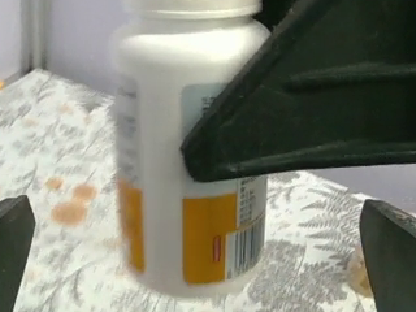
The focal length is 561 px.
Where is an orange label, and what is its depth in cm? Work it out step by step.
Pixel: (205, 238)
Endpoints: (183, 239), (227, 239)
Apparent size = 227 - 183 = 44 px
Physical size ≈ 1.3 cm
Distance from the camera = focal length × physical size / apparent size = 561 × 1.3 / 44 = 16.6 cm
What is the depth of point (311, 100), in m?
0.147
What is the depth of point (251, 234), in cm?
17.3
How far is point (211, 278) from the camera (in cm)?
16.8
